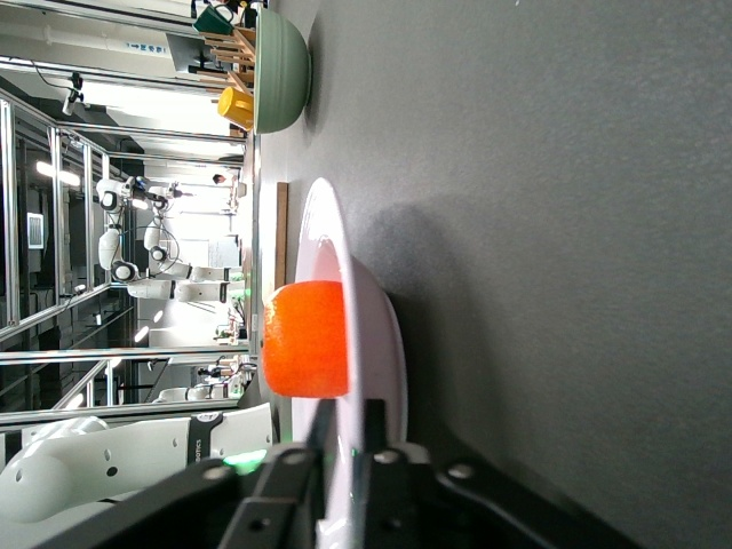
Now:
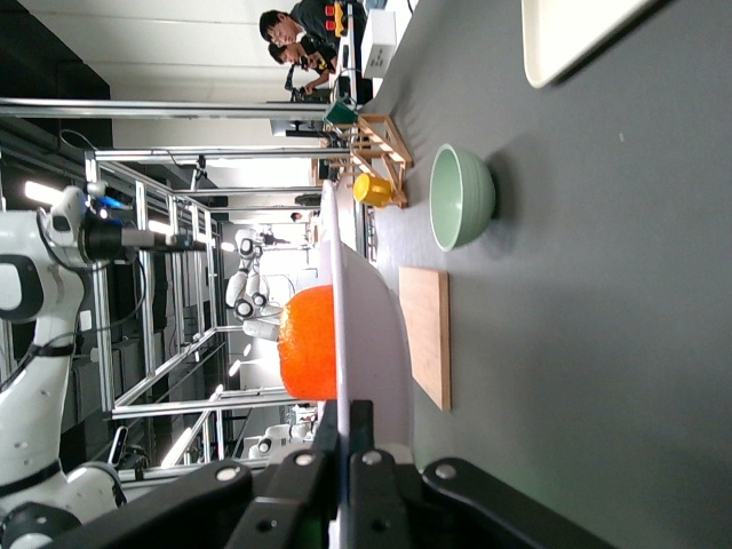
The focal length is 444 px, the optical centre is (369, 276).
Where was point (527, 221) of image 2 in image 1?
[324, 87]
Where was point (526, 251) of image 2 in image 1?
[322, 122]
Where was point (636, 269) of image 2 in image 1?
[372, 90]
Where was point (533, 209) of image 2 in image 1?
[328, 72]
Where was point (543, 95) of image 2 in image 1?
out of view
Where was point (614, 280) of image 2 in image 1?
[361, 114]
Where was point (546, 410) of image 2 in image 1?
hidden
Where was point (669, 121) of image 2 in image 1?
out of view
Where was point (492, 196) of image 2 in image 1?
[305, 73]
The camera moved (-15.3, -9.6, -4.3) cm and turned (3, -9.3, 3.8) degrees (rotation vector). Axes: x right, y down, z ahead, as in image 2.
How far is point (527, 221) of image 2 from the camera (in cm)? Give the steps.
In image 1: (324, 87)
Lens distortion: small
With the camera's turn undone = (324, 87) rotated by (-3, 9.3, -3.8) degrees = (385, 116)
Shift in x = 385 - 527 = -142 px
Pixels from centre = 385 - 369 = 16 px
Depth = (focal length * move right - pixels from centre * move ahead) / shift = (444 * (-15.3) - 16 * (-4.3)) / (-142) = (-6793.2 - (-68.8)) / (-142) = -6724.4 / (-142) = 47.4 cm
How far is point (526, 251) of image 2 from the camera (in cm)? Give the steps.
In image 1: (322, 122)
Lens distortion: small
With the camera's turn undone = (322, 122) rotated by (-3, 9.3, -3.8) degrees = (385, 149)
Shift in x = 385 - 526 = -141 px
Pixels from centre = 385 - 369 = 16 px
Depth = (focal length * move right - pixels from centre * move ahead) / shift = (444 * (-15.3) - 16 * (-4.3)) / (-141) = (-6793.2 - (-68.8)) / (-141) = -6724.4 / (-141) = 47.7 cm
